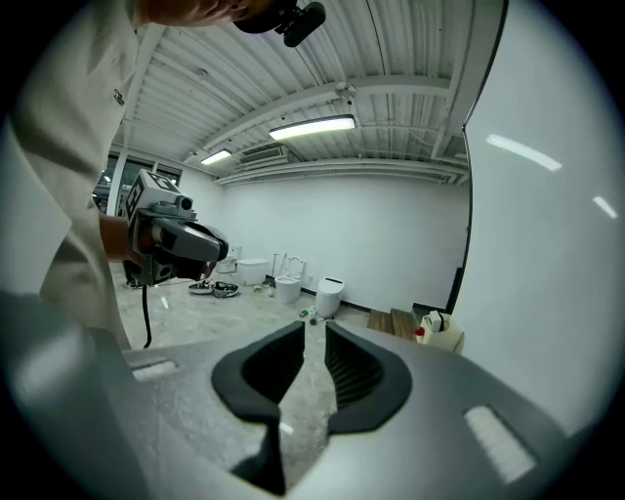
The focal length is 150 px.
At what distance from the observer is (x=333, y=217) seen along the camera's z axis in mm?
2811

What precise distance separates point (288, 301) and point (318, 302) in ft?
1.886

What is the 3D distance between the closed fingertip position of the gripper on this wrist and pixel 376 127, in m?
2.222

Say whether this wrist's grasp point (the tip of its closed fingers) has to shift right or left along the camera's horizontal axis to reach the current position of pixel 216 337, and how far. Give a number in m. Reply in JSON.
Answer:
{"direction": "left", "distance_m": 1.006}

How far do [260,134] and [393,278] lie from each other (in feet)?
11.538

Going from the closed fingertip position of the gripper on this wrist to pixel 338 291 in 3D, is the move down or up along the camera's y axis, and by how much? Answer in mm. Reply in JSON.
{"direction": "down", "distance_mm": 573}

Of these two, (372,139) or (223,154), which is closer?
(372,139)

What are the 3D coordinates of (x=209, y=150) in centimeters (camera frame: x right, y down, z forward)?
(-247.7, -236.8, 271.4)

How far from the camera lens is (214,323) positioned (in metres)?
1.459

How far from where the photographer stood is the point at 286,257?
3264 mm

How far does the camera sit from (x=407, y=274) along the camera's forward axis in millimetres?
2245

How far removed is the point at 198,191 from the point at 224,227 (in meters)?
1.378

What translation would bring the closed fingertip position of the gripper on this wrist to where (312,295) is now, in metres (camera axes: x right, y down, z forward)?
(0.003, 0.885, 2.855)

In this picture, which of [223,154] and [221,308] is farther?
[223,154]

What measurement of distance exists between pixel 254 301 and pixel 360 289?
187.0cm

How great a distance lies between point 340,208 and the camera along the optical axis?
2752 millimetres

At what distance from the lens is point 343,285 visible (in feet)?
7.823

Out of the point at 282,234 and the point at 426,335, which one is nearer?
the point at 426,335

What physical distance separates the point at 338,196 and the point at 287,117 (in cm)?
163.6

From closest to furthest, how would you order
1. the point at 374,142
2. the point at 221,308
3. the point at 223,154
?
the point at 221,308
the point at 374,142
the point at 223,154

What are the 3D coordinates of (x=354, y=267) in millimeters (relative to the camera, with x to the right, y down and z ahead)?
(748, 317, 2645)

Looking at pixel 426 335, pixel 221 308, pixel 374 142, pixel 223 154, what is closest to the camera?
pixel 426 335

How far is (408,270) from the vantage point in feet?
7.342

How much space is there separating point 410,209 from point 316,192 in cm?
182.4

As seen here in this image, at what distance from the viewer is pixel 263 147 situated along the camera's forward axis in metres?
2.578

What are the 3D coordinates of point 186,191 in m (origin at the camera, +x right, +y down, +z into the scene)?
(-3.717, -1.697, 3.376)

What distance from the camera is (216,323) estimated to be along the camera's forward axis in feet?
4.826
